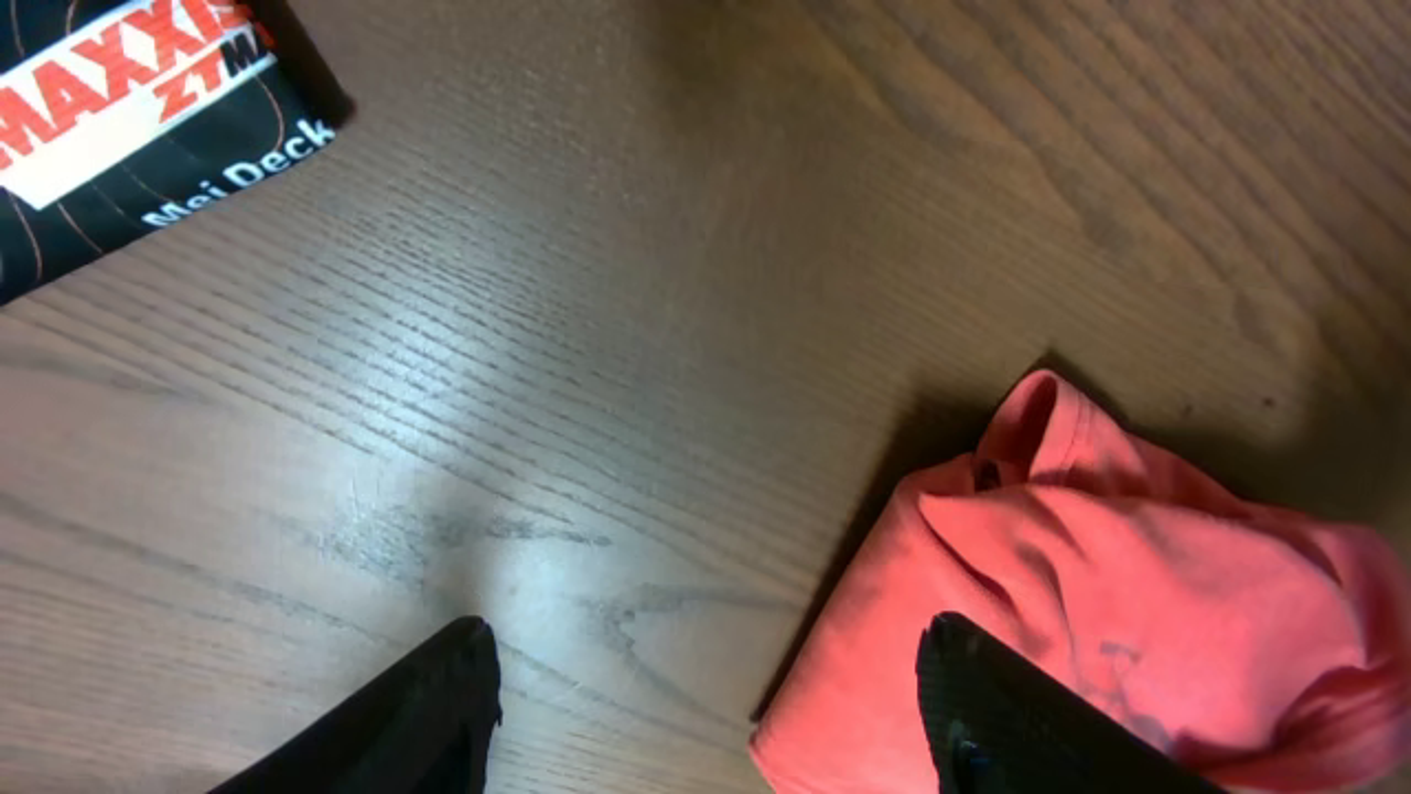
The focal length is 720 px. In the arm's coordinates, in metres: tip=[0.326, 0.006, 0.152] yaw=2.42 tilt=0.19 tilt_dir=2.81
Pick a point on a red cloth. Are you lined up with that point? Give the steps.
Red cloth: pixel (1207, 607)
Where the gripper would land: (622, 319)
Gap right in the picture ≈ 0.210 m
Gap up in the picture ≈ -0.103 m
Picture right, in the arm's axes = (cos(yaw), sin(yaw)) = (cos(2.42), sin(2.42)) = (-0.751, 0.661)
Picture up, in the arm's axes = (-sin(yaw), cos(yaw)) = (-0.661, -0.751)
Move = gap right × picture right + gap up × picture up = 0.210 × (-0.751, 0.661) + (-0.103) × (-0.661, -0.751) = (-0.090, 0.216) m
Goal = tip + move = (0.326, 0.006) + (-0.090, 0.216) = (0.236, 0.222) m
Length of the move = √((-0.090)² + 0.216²) = 0.234 m
Lined up (within 0.02 m)? 0.234 ≥ 0.02, so no
